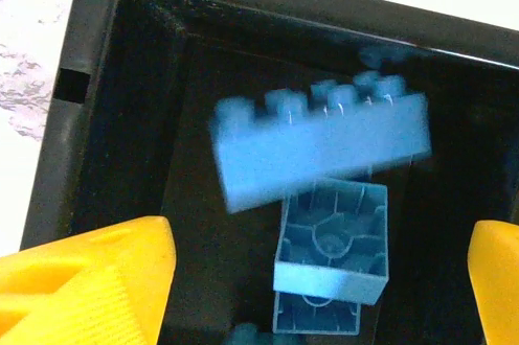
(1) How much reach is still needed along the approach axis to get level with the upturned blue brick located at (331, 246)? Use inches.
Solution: 1.2
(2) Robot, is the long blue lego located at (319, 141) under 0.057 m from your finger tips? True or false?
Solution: true
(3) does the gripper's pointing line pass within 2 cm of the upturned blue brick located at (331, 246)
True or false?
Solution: false
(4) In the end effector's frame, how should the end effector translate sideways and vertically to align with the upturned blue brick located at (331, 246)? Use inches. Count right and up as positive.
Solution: (0.1, -1.4)
